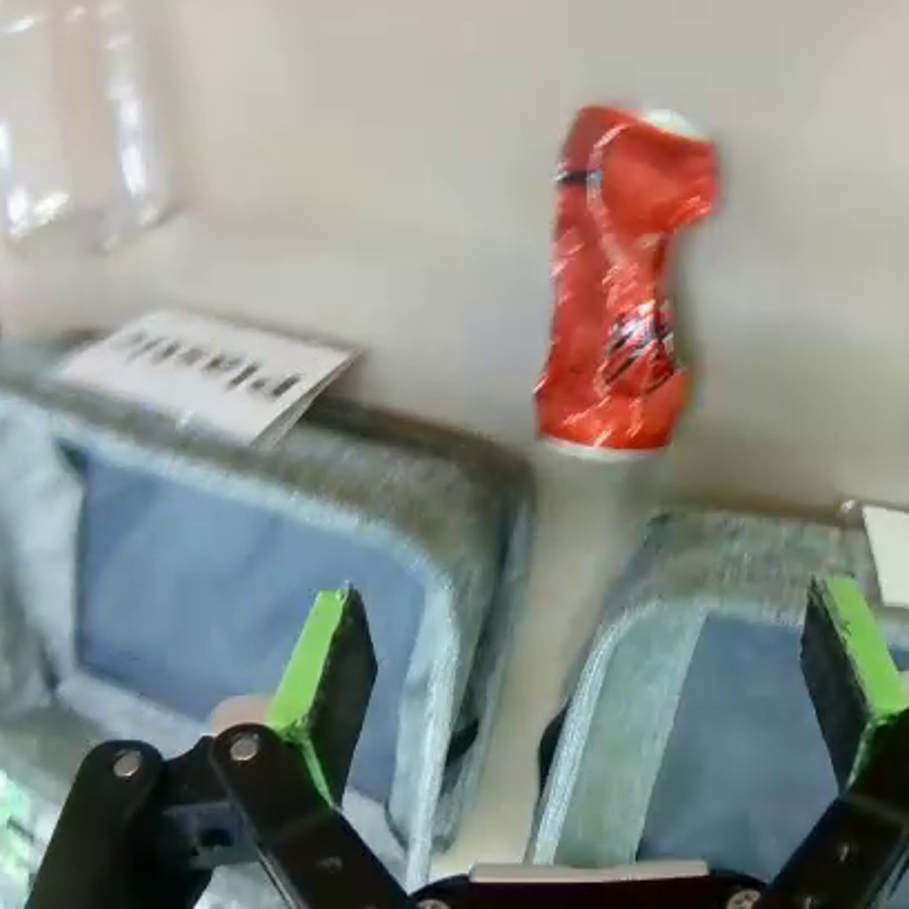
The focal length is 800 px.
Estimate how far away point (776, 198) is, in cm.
30.7
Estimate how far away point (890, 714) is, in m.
0.104
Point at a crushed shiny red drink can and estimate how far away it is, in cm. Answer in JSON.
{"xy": [638, 174], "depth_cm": 27.7}
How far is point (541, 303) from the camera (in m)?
0.330
